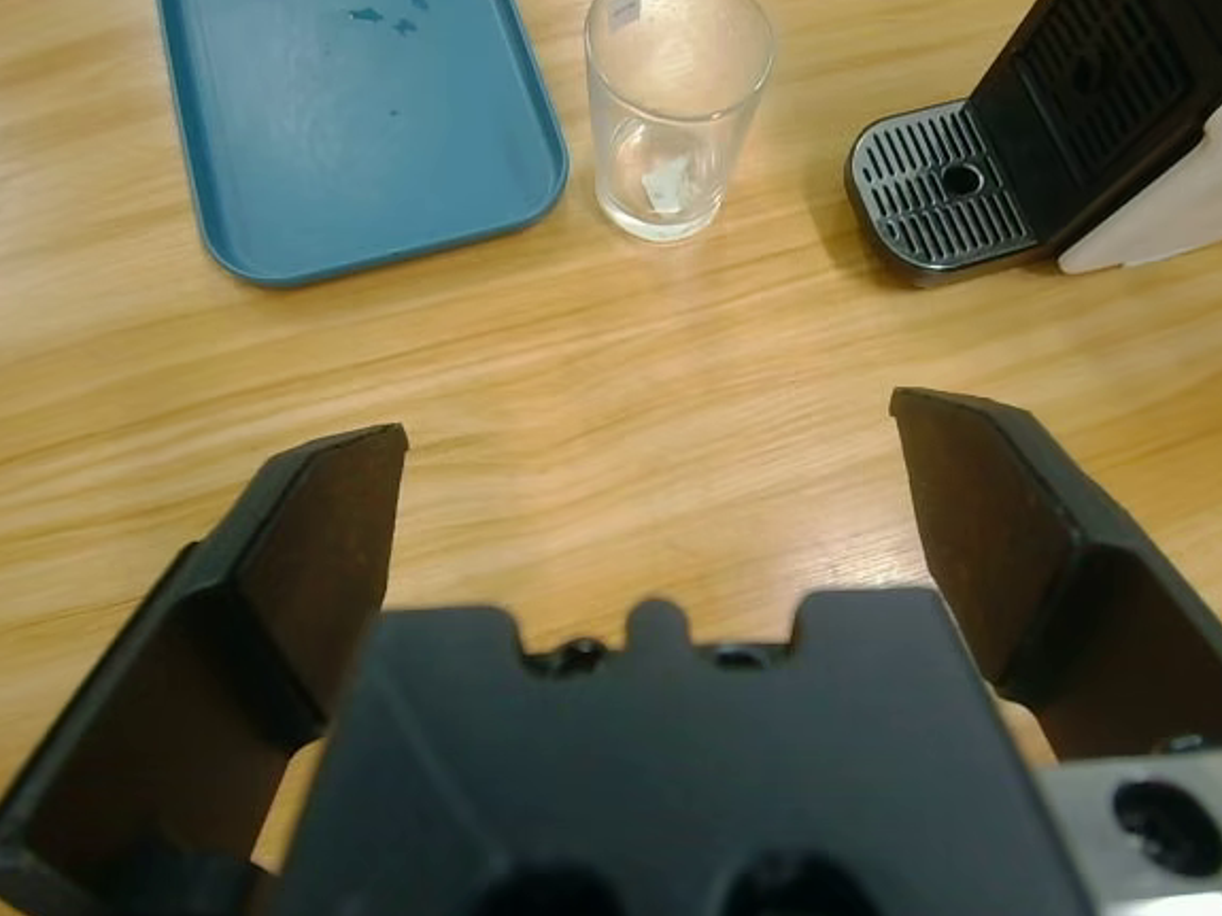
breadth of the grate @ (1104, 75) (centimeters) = 5.6
